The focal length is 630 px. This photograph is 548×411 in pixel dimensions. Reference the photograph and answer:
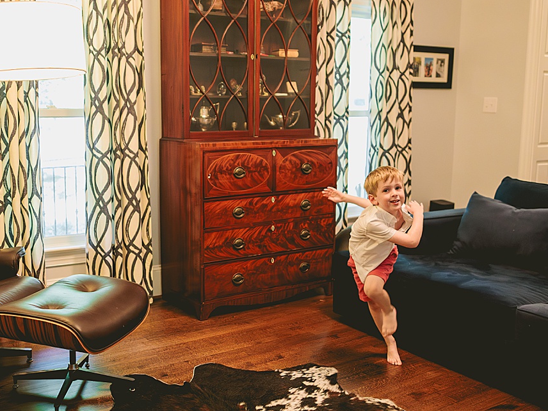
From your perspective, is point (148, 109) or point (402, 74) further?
point (402, 74)

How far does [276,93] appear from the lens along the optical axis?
156 inches

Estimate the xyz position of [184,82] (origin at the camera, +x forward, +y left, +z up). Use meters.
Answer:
(3.57, 0.51, 0.71)

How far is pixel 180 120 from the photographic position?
361 cm

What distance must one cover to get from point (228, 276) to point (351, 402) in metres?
1.24

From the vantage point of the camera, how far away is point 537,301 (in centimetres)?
284

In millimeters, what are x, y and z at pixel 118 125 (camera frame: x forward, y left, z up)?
(3598, 909, 471)

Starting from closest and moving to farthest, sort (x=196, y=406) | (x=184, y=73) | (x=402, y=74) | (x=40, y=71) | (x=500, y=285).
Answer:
(x=40, y=71), (x=196, y=406), (x=500, y=285), (x=184, y=73), (x=402, y=74)

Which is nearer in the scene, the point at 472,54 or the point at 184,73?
the point at 184,73

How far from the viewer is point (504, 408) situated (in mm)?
2648

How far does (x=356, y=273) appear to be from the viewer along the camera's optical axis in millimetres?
3155

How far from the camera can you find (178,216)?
3658mm

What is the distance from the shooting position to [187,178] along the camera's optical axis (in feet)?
11.6

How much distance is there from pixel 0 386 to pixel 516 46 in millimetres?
4288

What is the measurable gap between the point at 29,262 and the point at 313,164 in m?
1.78

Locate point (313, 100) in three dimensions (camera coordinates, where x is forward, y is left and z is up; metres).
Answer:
(4.13, -0.25, 0.68)

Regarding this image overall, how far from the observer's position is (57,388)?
2614mm

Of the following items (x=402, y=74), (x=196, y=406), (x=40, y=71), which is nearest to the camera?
(x=40, y=71)

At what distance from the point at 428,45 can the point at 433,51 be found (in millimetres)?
62

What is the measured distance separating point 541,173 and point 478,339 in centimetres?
271

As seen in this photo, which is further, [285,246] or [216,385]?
[285,246]

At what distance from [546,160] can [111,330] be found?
13.1ft

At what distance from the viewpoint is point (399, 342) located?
329cm
